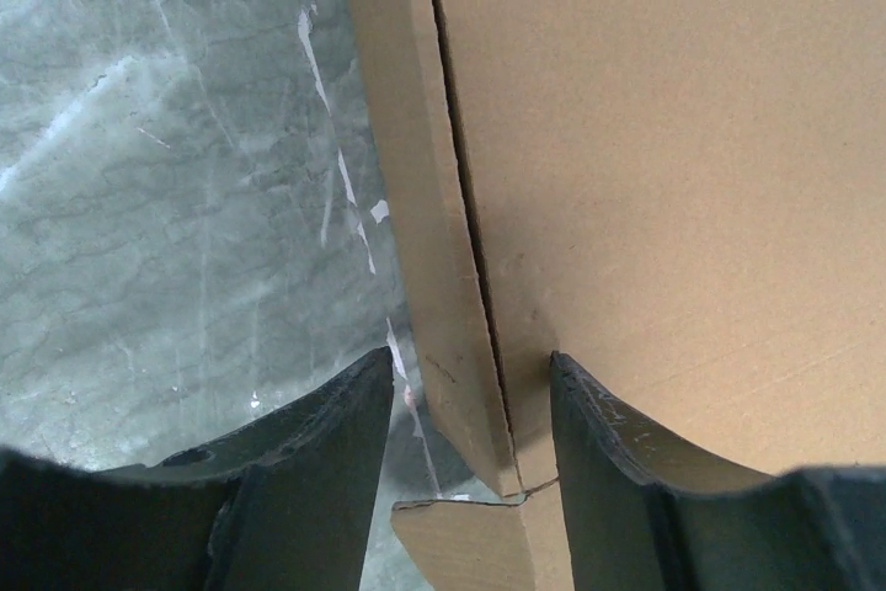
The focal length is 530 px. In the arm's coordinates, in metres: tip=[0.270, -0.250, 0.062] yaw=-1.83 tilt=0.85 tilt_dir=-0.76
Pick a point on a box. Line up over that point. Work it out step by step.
Box: pixel (690, 175)
Going straight down, the gripper lands at: (470, 361)
Offset right in the picture ~ 0.065 m
Offset up in the picture ~ 0.052 m
Picture right, in the arm's axes = (cos(yaw), sin(yaw)) = (cos(-1.83), sin(-1.83)) = (-0.256, -0.967)
Picture up, in the arm's axes = (-sin(yaw), cos(yaw)) = (0.967, -0.256)
Move = offset right * picture right + offset up * picture up = 0.065 * (-0.256, -0.967) + 0.052 * (0.967, -0.256) = (0.034, -0.076) m
New position = tip + move = (0.270, -0.250) + (0.034, -0.076) = (0.304, -0.326) m
Distance to move = sqrt(0.034**2 + (-0.076)**2) = 0.083 m
Already lined up (within 0.02 m)? 0.083 >= 0.02, so no
